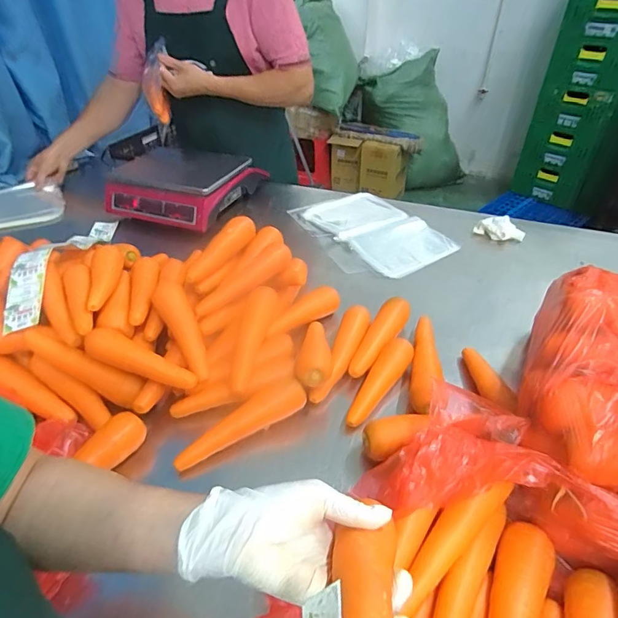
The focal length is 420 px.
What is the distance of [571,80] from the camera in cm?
231.7

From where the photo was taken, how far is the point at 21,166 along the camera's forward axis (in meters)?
1.226

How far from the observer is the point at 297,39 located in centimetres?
102.7

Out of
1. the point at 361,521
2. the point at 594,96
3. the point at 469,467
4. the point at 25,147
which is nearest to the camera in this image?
the point at 361,521

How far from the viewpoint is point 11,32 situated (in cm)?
115.3

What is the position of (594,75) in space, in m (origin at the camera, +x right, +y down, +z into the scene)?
(1.463, -1.195, 2.178)

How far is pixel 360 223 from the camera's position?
998 millimetres

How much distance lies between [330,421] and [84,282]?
423 millimetres

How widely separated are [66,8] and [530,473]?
1.602 m

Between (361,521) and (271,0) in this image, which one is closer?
(361,521)

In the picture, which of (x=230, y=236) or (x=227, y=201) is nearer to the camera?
(x=230, y=236)

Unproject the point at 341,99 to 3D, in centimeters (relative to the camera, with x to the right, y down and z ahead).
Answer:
(19.0, -123.8, 250.7)

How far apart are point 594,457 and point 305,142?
263.0 cm

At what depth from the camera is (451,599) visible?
0.363 meters

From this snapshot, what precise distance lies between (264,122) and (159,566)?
110.0cm

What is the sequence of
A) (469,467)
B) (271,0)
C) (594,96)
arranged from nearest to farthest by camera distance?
(469,467) < (271,0) < (594,96)

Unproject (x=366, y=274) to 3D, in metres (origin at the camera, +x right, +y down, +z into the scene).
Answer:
(0.115, -0.069, 0.854)

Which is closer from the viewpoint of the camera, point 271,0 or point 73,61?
point 271,0

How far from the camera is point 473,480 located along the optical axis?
398 mm

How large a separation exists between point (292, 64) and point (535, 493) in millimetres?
1043

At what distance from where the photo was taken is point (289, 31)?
3.324ft

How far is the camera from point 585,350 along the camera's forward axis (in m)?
0.455

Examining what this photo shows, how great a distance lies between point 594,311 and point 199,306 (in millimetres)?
525
